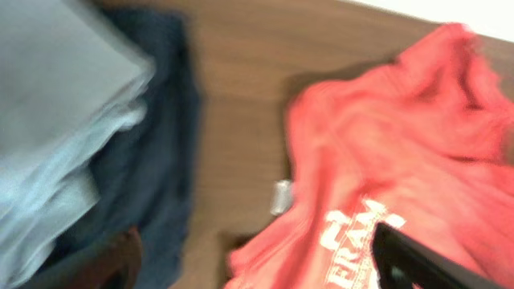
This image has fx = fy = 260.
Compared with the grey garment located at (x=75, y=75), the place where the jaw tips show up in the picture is lower.
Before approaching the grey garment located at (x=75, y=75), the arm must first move 11.1 centimetres left and 4.1 centimetres up.
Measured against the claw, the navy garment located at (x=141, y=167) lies left.
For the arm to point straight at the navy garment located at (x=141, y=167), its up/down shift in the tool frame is 3.2 centimetres down.
